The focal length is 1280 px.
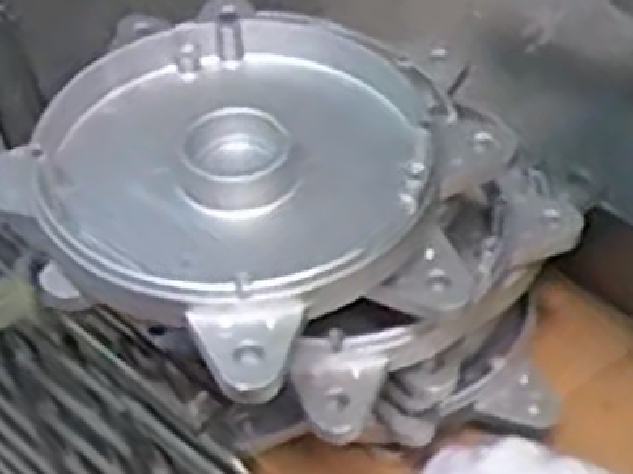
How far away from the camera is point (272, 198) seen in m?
0.449

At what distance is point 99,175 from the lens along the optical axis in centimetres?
47.0

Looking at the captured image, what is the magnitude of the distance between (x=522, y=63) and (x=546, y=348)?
159 millimetres

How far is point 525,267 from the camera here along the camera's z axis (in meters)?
0.514

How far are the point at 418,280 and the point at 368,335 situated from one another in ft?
0.107

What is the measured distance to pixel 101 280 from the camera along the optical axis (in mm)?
421

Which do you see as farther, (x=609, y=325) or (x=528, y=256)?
(x=609, y=325)

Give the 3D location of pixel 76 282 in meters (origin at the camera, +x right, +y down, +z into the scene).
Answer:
(-0.080, 0.015, 0.433)

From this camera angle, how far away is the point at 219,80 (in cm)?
49.5

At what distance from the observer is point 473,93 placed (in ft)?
2.129

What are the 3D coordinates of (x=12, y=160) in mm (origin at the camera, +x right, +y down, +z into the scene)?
(-104, -26, 447)

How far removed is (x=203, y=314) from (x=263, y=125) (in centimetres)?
8.9

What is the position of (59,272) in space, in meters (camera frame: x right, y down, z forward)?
(-0.087, 0.012, 0.441)

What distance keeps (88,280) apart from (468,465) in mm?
179

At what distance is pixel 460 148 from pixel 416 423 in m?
0.131

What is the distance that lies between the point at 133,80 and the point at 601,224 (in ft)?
0.772

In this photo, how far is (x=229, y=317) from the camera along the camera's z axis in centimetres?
39.8

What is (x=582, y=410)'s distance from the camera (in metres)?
0.579

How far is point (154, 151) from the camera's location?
464 millimetres
